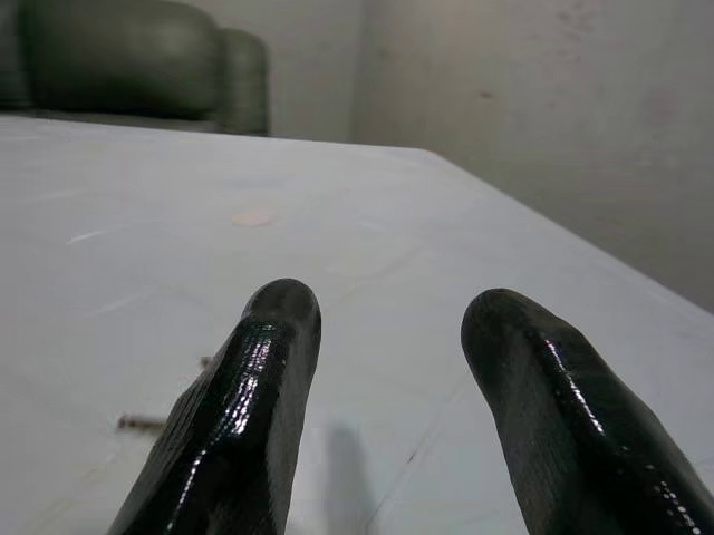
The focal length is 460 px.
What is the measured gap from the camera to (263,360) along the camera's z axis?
6.7 cm

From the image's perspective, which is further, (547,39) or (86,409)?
(547,39)

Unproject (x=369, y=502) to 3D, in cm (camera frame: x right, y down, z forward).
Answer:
(0.3, 10.0, 19.0)

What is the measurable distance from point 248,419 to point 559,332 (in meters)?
0.052

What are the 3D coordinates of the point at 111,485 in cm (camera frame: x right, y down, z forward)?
(-10.4, 9.1, 18.6)

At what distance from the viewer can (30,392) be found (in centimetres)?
22.4

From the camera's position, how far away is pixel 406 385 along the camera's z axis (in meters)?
0.266

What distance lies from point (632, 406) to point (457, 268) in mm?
375

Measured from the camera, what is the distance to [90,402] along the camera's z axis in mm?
223

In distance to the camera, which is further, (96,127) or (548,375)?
(96,127)

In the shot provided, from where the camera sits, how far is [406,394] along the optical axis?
0.259 meters

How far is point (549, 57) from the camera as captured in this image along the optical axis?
847mm

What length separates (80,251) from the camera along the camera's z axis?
361mm

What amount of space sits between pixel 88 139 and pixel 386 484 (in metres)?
0.933

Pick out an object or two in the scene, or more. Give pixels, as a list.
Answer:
- tabletop (336, 223)

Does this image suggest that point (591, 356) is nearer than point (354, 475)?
Yes

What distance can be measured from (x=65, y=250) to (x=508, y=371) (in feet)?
1.257

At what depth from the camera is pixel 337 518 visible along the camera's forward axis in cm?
18.1
